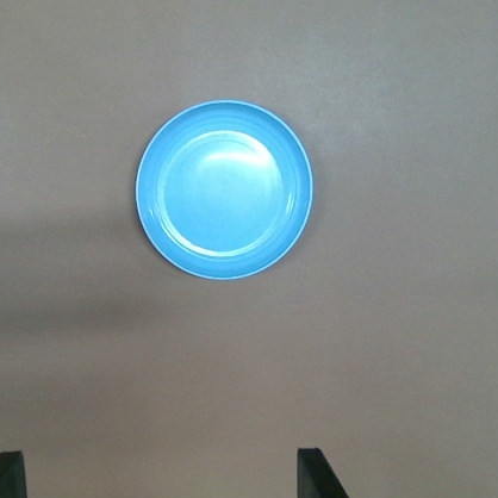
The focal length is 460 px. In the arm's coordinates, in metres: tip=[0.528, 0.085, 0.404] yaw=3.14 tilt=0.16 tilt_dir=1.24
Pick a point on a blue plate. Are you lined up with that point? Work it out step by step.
Blue plate: at (223, 193)
Going straight down, the gripper lands at: (197, 250)
Gap right in the image: about 0.030 m
Gap up in the image: about 0.065 m
Image right, in the arm's axes = (cos(yaw), sin(yaw)) = (cos(3.14), sin(3.14)) = (-1.000, 0.002)
Image up, in the arm's axes = (-sin(yaw), cos(yaw)) = (-0.002, -1.000)
Move = gap right * image right + gap up * image up = 0.030 * (-1.000, 0.002) + 0.065 * (-0.002, -1.000) = (-0.030, -0.065) m
New position = tip + move = (0.528, 0.085) + (-0.030, -0.065) = (0.498, 0.020) m
Distance to move = sqrt((-0.030)^2 + (-0.065)^2) = 0.072 m
Lined up (within 0.02 m)? 0.072 >= 0.02, so no
